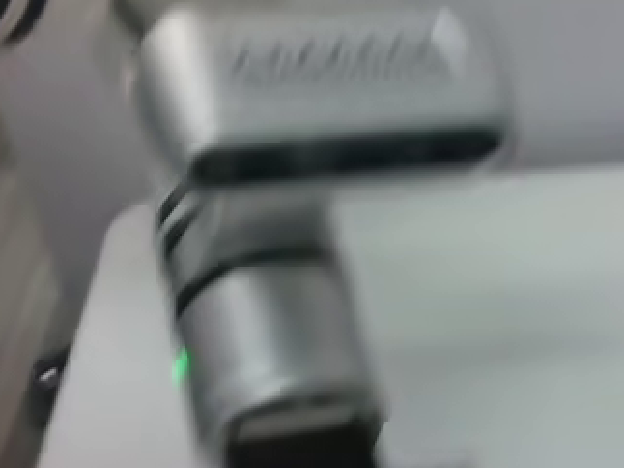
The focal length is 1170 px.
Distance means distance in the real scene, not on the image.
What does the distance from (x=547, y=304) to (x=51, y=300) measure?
4.481 ft

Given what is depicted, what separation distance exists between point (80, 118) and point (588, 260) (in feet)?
1.01

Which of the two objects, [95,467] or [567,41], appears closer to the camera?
[95,467]

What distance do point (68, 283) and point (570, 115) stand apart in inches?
13.54

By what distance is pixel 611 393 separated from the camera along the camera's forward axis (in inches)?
21.55

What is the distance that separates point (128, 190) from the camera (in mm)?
740

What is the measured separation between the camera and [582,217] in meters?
0.65

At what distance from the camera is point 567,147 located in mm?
701

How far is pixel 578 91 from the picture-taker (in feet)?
2.22

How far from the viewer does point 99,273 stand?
66.7 cm

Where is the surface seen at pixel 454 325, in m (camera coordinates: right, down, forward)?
(0.074, 0.047, 0.598)

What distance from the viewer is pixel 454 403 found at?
0.56 meters

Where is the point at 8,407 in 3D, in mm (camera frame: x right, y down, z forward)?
(-424, 245, 1688)

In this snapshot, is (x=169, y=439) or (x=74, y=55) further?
(x=74, y=55)

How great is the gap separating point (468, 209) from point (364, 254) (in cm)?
6.9

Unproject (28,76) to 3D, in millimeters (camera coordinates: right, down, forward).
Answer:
(-161, -89, 697)

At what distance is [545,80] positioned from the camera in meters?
0.68

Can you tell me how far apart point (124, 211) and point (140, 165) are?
0.120ft

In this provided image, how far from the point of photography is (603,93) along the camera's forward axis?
67.8 cm

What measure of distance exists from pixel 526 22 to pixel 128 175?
0.845ft

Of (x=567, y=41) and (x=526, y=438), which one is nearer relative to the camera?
(x=526, y=438)
